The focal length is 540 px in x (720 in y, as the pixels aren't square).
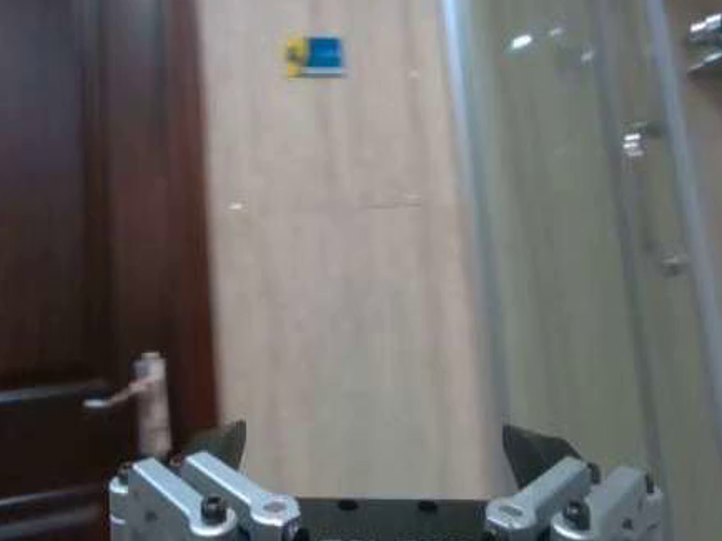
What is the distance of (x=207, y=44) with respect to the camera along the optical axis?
105.0cm

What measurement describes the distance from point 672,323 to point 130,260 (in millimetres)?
925

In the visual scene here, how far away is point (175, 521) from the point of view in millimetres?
148

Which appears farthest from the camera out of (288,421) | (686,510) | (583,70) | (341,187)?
(341,187)

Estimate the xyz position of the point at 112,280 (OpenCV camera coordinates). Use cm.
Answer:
(-48.1, 1.4, 103.6)

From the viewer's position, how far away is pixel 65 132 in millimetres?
1049

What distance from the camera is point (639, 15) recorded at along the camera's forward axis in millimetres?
769

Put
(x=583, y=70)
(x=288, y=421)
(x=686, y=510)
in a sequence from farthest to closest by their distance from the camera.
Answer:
1. (x=288, y=421)
2. (x=583, y=70)
3. (x=686, y=510)

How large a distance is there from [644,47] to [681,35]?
0.805m

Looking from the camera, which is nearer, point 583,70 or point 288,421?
point 583,70

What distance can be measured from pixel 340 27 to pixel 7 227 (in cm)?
71.3

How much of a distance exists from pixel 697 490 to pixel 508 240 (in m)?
0.527

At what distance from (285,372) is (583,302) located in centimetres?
53.0

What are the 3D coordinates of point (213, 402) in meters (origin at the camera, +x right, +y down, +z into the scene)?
(-0.259, 0.172, 0.948)

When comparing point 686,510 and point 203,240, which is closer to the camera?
point 686,510

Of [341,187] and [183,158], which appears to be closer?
[183,158]

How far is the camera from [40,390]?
38.57 inches

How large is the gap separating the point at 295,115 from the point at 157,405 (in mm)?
498

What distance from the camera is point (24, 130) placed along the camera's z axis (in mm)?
1028

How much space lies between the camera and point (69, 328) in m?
1.006

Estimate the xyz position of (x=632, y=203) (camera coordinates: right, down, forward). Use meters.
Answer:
(0.376, -0.070, 0.755)

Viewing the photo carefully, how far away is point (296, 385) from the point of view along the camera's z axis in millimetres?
1009

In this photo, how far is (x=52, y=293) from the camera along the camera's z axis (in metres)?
1.005
